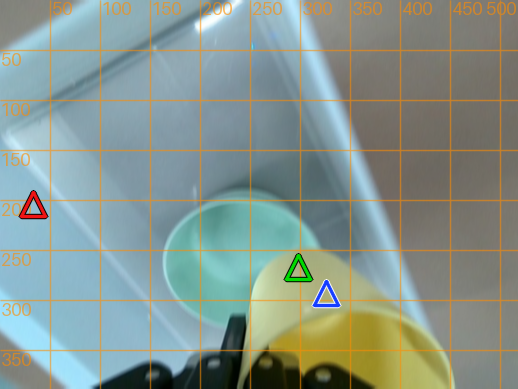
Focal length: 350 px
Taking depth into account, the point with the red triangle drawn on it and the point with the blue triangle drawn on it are 274 mm apart.
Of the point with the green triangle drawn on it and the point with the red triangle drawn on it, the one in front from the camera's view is the point with the green triangle drawn on it.
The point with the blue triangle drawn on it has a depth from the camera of 133 mm.
